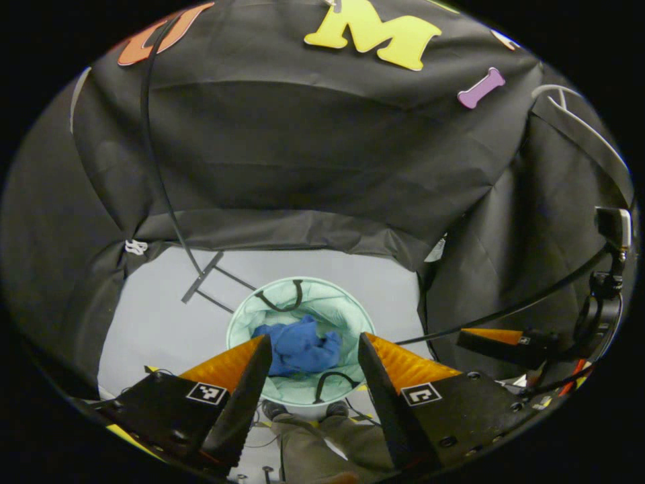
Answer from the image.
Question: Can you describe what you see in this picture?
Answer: My gripper's two orange-tipped fingers are over a pale green basket with blue cloth in it, by a light grey surface surrounded by black fabric with colourful letters on it.

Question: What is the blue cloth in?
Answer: A pale green basket.

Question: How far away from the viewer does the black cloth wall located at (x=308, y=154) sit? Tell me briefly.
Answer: Approximately 67.0 cm.

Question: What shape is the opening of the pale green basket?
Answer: The basket's opening is round.

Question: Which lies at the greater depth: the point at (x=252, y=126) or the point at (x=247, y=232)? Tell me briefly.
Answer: The point at (x=247, y=232) is farther.

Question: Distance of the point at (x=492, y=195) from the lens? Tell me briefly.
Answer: About 72.8 cm from the camera.

